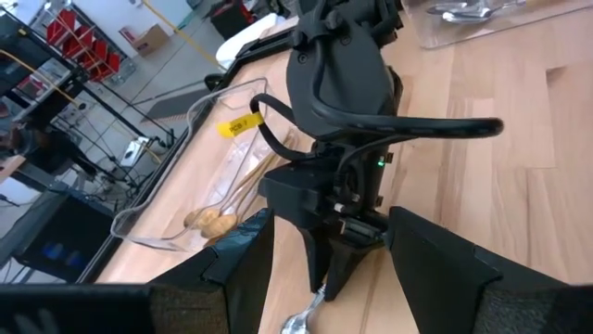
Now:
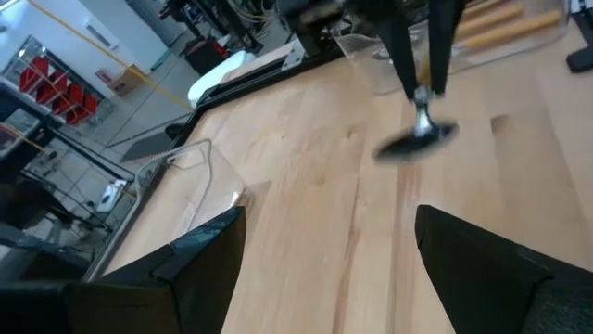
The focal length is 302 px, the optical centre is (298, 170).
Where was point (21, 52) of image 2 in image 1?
[48, 4]
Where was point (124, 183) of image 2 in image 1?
[147, 140]
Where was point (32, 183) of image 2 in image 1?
[60, 134]
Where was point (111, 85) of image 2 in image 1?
[134, 44]
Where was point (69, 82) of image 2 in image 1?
[93, 38]
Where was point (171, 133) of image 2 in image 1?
[210, 83]
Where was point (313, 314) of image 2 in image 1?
hidden
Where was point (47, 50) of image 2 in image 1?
[73, 4]
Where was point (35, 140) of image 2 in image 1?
[65, 91]
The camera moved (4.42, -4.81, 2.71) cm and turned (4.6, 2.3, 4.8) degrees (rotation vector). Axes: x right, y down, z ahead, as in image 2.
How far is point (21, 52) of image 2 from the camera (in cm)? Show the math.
Same point in image 1: (48, 4)
Lens distortion: small
Corrected for the turn = (48, 4) rotated by (-4.6, -2.3, -4.8) degrees = (25, 51)
Parallax in x = 25 − 21 = 4 px, too small to triangulate
Depth ≈ 462.5 cm
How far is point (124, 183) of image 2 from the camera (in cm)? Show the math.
Same point in image 1: (147, 140)
Lens distortion: small
Corrected for the turn = (147, 140) rotated by (-4.6, -2.3, -4.8) degrees = (131, 177)
Parallax in x = 131 − 124 = 7 px, too small to triangulate
Depth ≈ 288.7 cm
